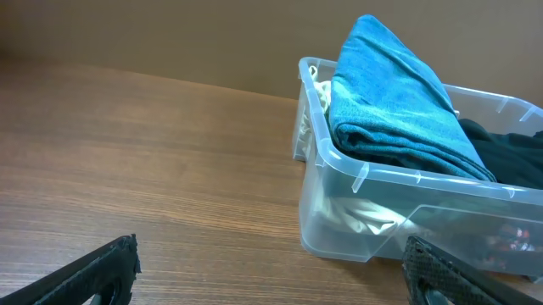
the dark garment at pixel 510,152 depth along approach from the gripper tips (mm) = 238
the container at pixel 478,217 depth along approach from the gripper tips (mm) = 123
gripper lateral delta to the dark garment at pixel 510,152 (mm; use signs: + is right) = +299
the container sideways correction (mm; positive means right) = +184
